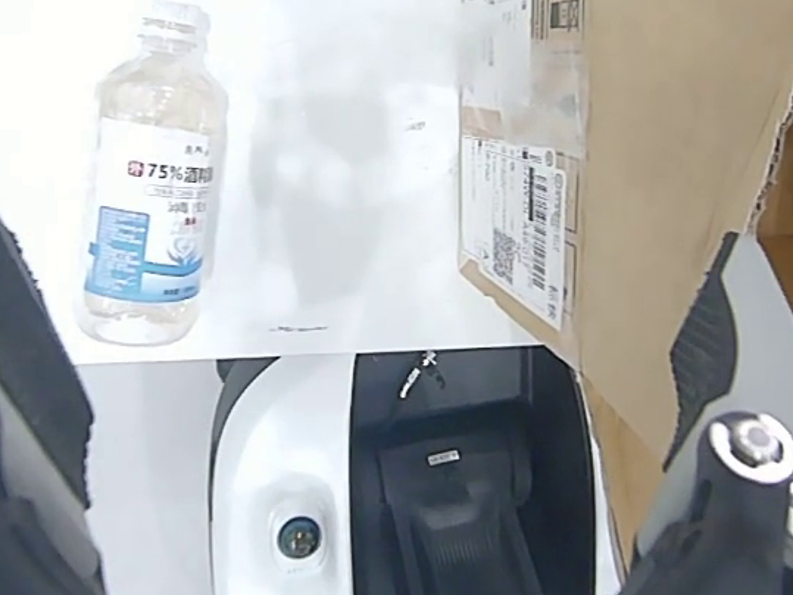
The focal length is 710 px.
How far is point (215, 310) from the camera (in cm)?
43.6
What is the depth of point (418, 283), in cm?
46.1
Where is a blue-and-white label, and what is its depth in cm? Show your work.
Position in the image: (155, 175)
Endpoints: (138, 303), (159, 127)
Apparent size = √((159 − 138)² + (303 − 127)²) = 177 px
Physical size ≈ 9.0 cm
Distance from the camera = focal length × physical size / apparent size = 710 × 9.0 / 177 = 36.1 cm
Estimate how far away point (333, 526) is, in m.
0.774
